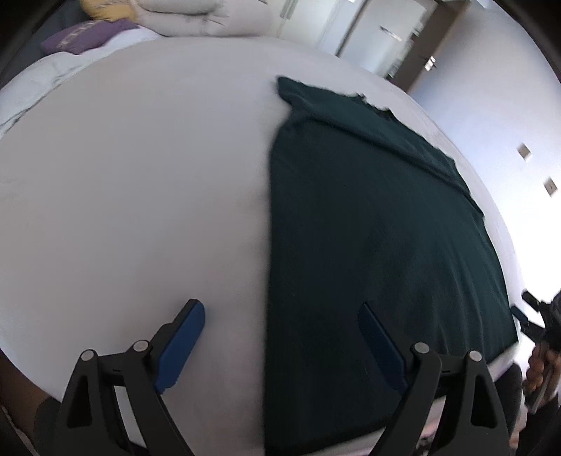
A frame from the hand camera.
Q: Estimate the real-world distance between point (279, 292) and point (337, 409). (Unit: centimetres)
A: It's about 9.2 cm.
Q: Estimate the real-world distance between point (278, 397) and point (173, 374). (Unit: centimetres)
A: It's about 6.9 cm.
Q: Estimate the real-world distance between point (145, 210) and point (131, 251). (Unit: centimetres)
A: It's about 3.5 cm.
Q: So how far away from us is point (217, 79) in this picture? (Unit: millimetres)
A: Somewhere near 295 mm.
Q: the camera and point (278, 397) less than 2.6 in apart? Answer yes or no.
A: no
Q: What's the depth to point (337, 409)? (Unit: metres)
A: Its depth is about 0.105 m.
